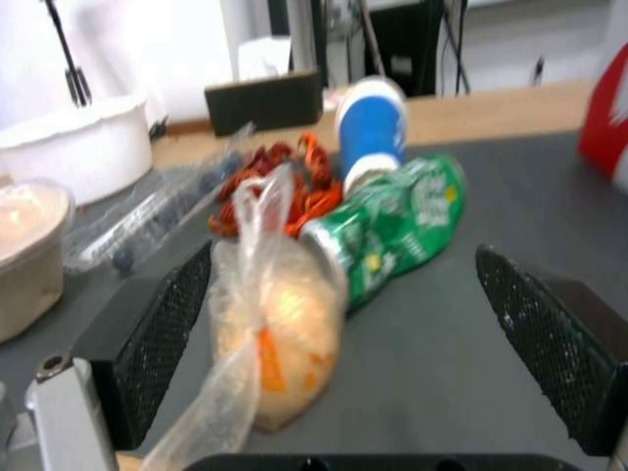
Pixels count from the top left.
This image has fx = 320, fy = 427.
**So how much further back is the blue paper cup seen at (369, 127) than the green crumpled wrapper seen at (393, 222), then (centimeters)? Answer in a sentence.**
The blue paper cup seen at (369, 127) is 10.3 cm farther back.

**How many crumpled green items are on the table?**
There is one crumpled green item.

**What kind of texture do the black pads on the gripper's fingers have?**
They have a bumpy, speckled texture.

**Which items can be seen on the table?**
There is a tied clear plastic bag with something pale orange inside, a crumpled green can, a blue and white cup, a pile of red shells, clear plastic packaging and pale tubs.

